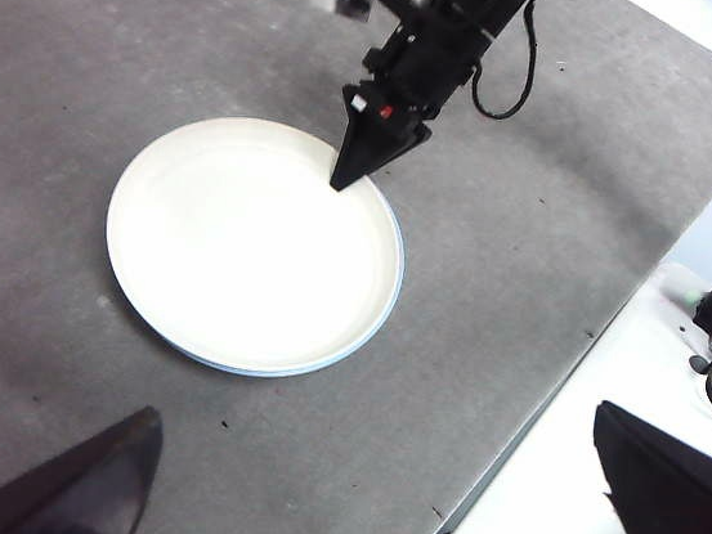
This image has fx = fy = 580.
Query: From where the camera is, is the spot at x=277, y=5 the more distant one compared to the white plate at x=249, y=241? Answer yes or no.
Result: yes
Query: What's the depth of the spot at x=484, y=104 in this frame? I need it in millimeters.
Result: Close to 688 millimeters.
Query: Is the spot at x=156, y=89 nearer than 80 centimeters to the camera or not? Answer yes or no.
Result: yes
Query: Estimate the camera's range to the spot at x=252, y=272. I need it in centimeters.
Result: Somewhere near 46.2 centimeters.
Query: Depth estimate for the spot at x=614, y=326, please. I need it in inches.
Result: About 20.4 inches from the camera.
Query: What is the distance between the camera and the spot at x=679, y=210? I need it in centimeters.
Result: Roughly 63.5 centimeters from the viewpoint.
